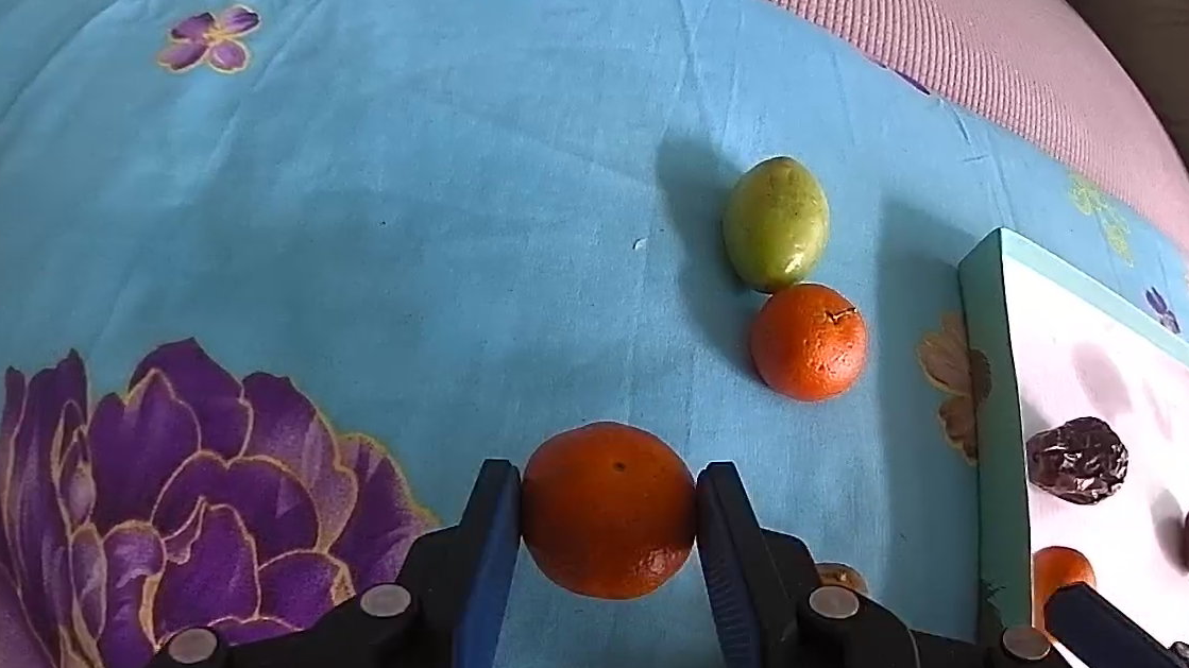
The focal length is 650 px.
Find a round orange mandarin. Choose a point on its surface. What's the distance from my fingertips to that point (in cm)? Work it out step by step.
Where the fingertips would meet: at (600, 477), depth ≈ 13.1 cm
Round orange mandarin: at (609, 510), depth ≈ 11.2 cm
Ahead = object depth - fingertip depth = 11.2 - 13.1 = -1.9 cm
Right of the fingertips ≈ 0.2 cm
Down from the fingertips ≈ 0.1 cm
Total distance = sqrt(ahead^2 + right^2 + down^2) = sqrt((-1.9)^2 + 0.2^2 + 0.1^2) = 1.9 cm
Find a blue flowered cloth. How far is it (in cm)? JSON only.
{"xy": [272, 218], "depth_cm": 18.0}
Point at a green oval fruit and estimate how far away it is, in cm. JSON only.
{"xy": [774, 223], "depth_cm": 21.1}
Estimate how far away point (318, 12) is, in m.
0.227
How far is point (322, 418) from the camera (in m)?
0.156
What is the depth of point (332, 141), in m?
0.201
